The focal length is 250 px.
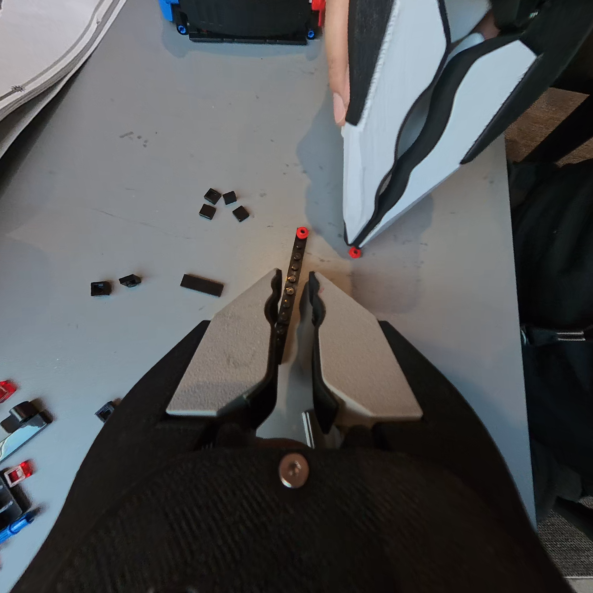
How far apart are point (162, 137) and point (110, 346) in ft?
0.46

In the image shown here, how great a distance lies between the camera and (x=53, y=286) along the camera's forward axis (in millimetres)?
142

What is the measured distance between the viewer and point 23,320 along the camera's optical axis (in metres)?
0.14

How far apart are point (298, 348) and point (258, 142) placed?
146 millimetres

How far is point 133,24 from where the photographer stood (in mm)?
180

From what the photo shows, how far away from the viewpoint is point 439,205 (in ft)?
0.61

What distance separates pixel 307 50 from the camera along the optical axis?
19.7cm

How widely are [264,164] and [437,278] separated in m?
0.14

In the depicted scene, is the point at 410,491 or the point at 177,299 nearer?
the point at 410,491

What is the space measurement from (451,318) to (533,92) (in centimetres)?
12.1

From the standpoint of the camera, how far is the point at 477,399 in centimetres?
16.2

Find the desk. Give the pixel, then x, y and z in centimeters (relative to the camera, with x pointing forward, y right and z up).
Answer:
[160, 154], at (16.5, -9.0, 9.5)

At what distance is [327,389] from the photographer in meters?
0.07

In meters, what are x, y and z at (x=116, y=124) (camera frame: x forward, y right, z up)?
(0.165, -0.120, 0.114)

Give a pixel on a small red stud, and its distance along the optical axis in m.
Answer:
[354,252], 0.168 m

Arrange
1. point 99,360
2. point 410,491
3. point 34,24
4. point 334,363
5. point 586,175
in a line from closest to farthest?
point 410,491, point 334,363, point 99,360, point 34,24, point 586,175

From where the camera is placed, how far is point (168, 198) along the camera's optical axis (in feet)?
0.53

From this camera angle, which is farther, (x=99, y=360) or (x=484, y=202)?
(x=484, y=202)

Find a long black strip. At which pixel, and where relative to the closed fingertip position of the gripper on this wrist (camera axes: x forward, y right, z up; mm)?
(290, 295), offset (5, -4, -14)

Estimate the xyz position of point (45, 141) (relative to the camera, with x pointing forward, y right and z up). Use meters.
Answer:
(0.157, -0.158, 0.098)

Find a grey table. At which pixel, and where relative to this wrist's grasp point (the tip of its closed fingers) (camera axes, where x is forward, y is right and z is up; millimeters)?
(134,106), offset (17, -110, 115)
